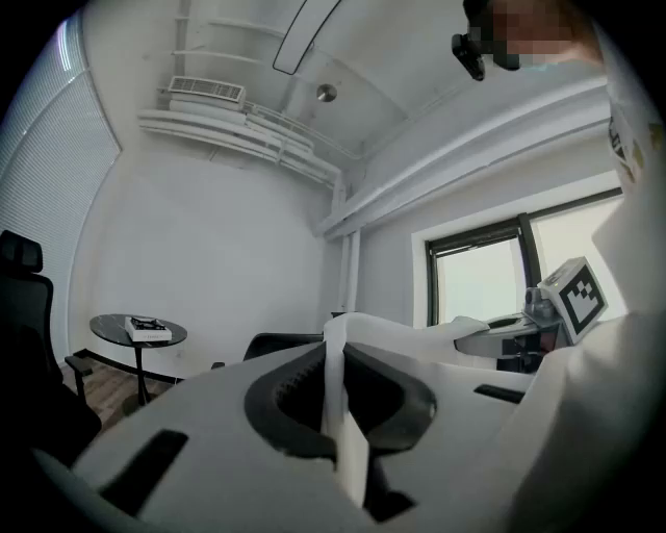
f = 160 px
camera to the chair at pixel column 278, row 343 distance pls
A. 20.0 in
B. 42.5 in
A
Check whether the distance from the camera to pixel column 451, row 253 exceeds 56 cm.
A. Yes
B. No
A
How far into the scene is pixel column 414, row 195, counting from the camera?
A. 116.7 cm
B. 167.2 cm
A
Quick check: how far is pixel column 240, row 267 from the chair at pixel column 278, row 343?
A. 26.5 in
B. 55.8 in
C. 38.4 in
B
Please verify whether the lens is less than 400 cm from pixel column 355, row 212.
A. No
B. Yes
B
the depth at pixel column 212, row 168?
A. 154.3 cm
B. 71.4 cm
A
